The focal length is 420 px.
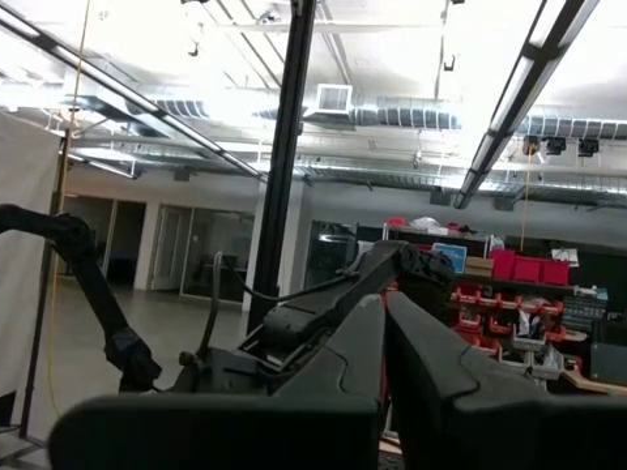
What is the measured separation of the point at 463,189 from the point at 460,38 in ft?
7.084

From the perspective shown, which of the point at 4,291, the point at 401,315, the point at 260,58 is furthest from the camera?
the point at 260,58

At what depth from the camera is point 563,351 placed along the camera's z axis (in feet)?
8.222

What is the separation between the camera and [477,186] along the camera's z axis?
4.758 metres

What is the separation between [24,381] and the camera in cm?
245.8

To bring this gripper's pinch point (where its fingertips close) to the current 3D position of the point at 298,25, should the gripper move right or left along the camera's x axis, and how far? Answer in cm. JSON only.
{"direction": "left", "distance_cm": 4.8}

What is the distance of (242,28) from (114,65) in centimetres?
159.1

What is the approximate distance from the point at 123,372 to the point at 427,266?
2.066 feet

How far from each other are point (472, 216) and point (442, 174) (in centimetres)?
65.4

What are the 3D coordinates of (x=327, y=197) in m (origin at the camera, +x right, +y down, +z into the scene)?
(0.185, -0.472, 5.385)

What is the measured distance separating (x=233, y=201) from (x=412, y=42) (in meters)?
2.988

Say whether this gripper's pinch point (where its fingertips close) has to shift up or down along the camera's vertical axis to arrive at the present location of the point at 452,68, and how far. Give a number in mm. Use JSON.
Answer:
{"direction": "up", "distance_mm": 1371}

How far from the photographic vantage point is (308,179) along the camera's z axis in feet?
17.686

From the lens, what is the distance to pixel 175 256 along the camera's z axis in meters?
5.439

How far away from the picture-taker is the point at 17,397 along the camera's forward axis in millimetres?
2480

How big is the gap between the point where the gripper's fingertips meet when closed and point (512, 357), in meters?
2.628

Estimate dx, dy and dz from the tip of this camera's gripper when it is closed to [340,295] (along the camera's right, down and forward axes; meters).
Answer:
(0.014, 0.049, 0.368)

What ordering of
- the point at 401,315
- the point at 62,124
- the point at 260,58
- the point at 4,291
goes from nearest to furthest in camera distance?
the point at 401,315, the point at 4,291, the point at 260,58, the point at 62,124

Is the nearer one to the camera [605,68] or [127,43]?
[605,68]

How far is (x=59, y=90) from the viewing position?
4.379 meters

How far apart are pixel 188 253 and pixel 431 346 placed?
560.5 centimetres

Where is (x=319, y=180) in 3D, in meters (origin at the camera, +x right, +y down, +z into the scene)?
(0.086, -0.691, 5.411)

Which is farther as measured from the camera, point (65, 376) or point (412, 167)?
point (412, 167)

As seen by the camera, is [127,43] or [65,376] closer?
[65,376]

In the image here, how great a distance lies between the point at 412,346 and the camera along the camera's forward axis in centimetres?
7.6

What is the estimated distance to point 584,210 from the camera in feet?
16.028

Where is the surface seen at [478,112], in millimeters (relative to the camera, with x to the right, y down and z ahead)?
(1493, -1100, 3709)
